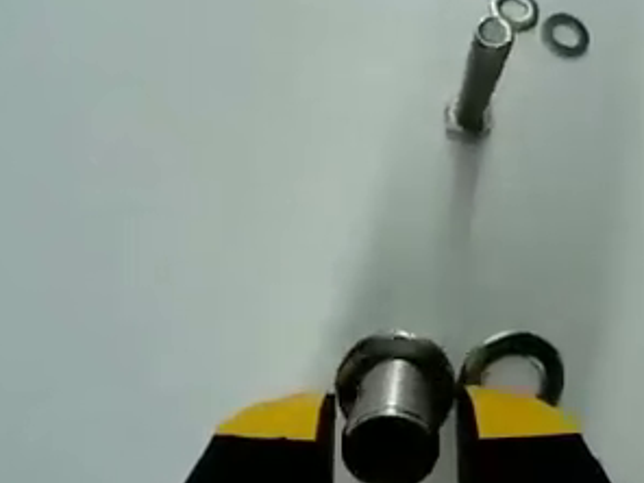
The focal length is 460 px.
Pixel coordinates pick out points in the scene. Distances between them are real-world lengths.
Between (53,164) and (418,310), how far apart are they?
0.18 m

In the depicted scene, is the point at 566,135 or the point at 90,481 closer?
the point at 566,135

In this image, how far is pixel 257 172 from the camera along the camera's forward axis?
0.558ft

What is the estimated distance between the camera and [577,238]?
0.15 metres

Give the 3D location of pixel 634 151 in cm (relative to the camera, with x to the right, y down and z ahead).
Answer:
(11.7, -3.2, 14.3)

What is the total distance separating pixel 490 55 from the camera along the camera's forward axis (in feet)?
0.32

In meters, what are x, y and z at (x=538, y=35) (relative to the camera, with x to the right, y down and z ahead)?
(0.084, -0.080, 0.153)

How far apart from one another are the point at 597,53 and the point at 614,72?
0.035ft

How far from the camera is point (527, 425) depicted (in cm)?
8.5

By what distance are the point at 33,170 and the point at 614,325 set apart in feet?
0.86

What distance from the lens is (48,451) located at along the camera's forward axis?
0.18 metres

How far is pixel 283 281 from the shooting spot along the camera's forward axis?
0.17 meters

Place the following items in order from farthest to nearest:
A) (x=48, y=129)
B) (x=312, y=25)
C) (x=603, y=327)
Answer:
(x=48, y=129), (x=312, y=25), (x=603, y=327)

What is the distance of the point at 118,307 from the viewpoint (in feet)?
0.58

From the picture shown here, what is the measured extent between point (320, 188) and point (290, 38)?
64 mm

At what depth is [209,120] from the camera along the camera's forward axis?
176 millimetres

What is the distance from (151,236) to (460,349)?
12.5 cm

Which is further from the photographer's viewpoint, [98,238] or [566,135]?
[98,238]

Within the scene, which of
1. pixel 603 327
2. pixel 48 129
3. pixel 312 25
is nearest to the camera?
pixel 603 327

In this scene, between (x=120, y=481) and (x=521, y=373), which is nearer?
(x=521, y=373)

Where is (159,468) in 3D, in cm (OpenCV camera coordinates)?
(-7.1, 9.7, 17.0)

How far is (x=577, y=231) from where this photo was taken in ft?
0.48

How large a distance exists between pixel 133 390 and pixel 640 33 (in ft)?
0.85
